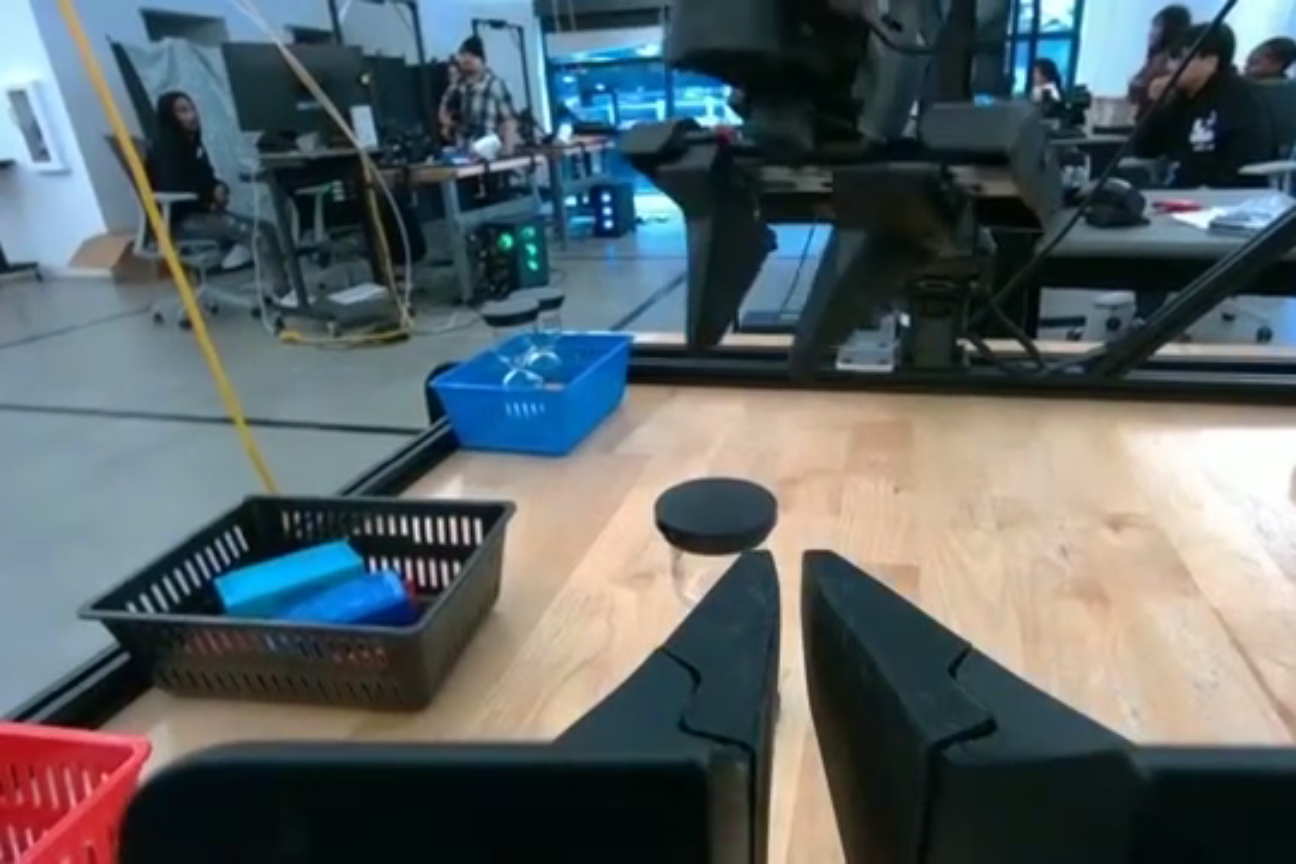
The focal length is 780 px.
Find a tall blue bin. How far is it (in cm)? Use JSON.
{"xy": [514, 421], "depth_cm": 57.5}
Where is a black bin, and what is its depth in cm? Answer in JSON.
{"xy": [210, 656], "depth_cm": 32.9}
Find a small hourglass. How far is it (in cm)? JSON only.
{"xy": [507, 313], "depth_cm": 60.2}
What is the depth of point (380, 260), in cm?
408.4
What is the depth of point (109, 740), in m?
0.24
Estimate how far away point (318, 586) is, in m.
0.37
